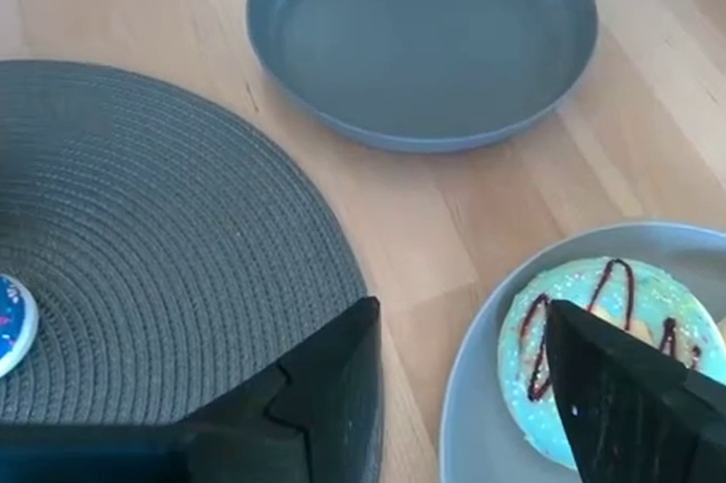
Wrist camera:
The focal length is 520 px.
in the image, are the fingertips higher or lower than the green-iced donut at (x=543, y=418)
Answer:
Higher
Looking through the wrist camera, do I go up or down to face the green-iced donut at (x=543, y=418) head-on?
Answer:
Down
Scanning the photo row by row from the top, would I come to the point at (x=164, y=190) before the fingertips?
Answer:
Yes
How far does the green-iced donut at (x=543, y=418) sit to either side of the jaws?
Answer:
Right 3.3 cm
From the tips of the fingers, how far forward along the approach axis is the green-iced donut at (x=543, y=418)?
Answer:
5.5 cm
